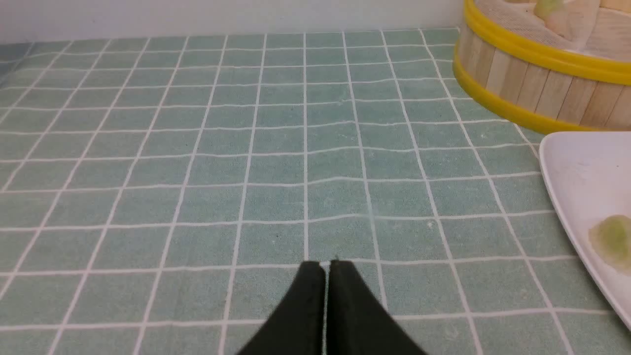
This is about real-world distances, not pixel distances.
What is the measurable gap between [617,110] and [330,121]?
0.770 ft

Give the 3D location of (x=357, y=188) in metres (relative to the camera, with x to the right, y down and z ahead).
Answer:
(0.030, 0.004, 0.343)

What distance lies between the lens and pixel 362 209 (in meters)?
0.325

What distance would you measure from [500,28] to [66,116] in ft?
1.322

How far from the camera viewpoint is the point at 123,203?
13.15 inches

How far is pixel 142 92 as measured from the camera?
1.489ft

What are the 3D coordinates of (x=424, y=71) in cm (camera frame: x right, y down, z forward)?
(11.5, -11.9, 47.8)

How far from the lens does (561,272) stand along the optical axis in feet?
0.930

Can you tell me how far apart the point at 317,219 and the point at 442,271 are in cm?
9.2

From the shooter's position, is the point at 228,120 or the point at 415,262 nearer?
the point at 415,262

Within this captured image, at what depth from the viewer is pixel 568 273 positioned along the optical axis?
0.926ft

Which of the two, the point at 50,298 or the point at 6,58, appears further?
the point at 6,58

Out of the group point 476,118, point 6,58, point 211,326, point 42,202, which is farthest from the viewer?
point 6,58

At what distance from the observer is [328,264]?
0.945 feet

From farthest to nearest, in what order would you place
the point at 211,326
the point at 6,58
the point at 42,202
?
the point at 6,58 > the point at 42,202 > the point at 211,326

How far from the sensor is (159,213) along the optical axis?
32.6cm

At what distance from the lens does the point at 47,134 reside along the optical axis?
1.315ft

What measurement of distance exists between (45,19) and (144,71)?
0.165m

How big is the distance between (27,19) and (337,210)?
474 mm

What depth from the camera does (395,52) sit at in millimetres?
513

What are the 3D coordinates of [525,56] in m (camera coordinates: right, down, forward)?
(0.172, -0.105, 0.370)

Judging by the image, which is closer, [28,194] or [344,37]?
[28,194]

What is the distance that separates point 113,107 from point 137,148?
0.079m
